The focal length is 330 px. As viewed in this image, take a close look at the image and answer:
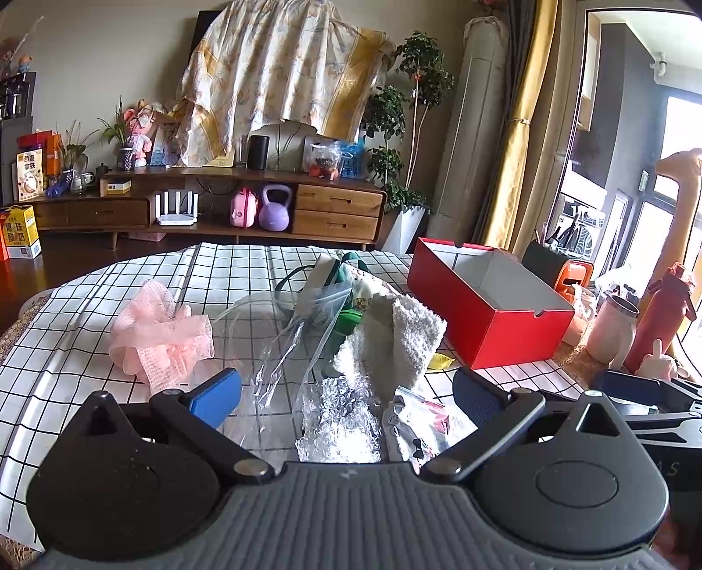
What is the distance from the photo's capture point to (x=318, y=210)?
176.1 centimetres

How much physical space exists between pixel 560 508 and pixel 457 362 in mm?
449

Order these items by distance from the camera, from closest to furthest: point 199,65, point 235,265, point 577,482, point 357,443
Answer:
point 577,482
point 357,443
point 235,265
point 199,65

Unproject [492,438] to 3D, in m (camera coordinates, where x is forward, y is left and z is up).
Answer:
(0.069, -0.035, -0.036)

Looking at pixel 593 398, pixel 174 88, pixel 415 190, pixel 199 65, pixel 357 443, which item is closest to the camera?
pixel 593 398

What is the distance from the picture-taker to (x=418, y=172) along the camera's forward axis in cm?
195.7

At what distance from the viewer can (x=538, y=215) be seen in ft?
5.58

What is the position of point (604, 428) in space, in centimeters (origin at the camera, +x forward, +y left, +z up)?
(6.6, -7.3, -3.9)

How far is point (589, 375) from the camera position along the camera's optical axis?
0.48 metres

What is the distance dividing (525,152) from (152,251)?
7.307 feet

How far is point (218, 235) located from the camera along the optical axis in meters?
1.86

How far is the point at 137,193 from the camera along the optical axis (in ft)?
4.89

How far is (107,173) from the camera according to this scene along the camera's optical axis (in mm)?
1368

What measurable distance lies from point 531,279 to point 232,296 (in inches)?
21.90

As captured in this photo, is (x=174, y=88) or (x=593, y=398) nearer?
(x=593, y=398)

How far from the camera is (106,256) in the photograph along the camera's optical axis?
147.5 cm

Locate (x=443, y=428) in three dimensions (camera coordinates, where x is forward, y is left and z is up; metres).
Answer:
(0.321, -0.103, -0.146)

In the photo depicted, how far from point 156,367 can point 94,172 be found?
2.07m

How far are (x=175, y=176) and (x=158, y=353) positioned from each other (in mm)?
1562

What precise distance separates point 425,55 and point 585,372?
1.74 meters

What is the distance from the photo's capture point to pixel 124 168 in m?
1.43

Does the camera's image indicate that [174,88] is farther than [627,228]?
No

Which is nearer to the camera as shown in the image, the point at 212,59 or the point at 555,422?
the point at 555,422
